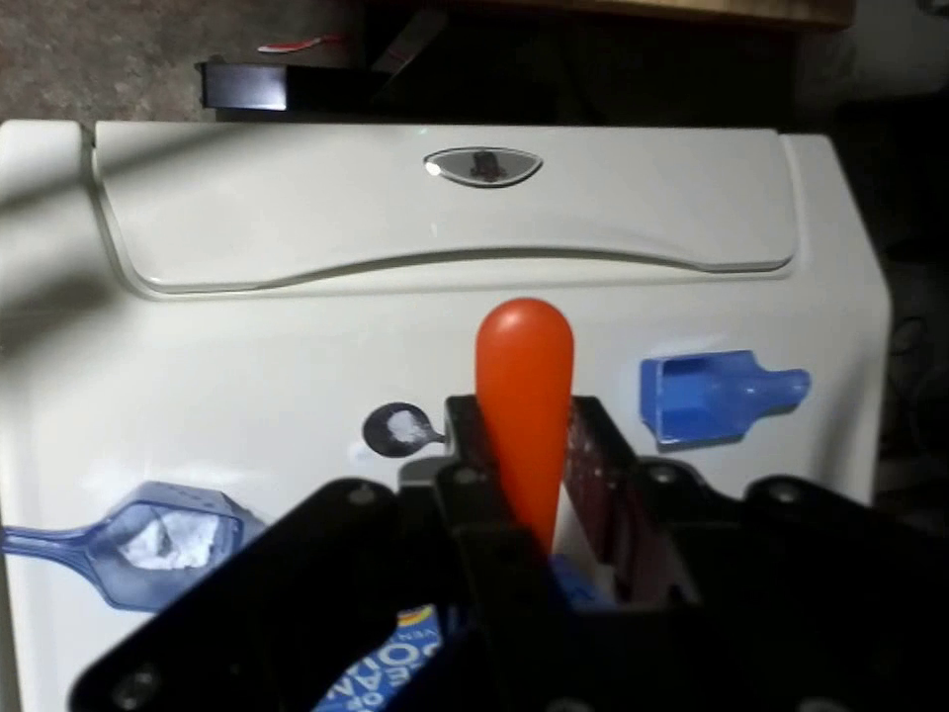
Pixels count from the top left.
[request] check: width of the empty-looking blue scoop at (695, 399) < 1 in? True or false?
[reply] false
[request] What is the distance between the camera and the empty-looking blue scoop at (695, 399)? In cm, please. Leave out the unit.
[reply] 55.5
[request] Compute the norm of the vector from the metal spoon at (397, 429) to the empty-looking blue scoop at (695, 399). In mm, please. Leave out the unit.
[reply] 233
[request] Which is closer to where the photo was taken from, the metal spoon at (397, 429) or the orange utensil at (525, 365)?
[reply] orange utensil
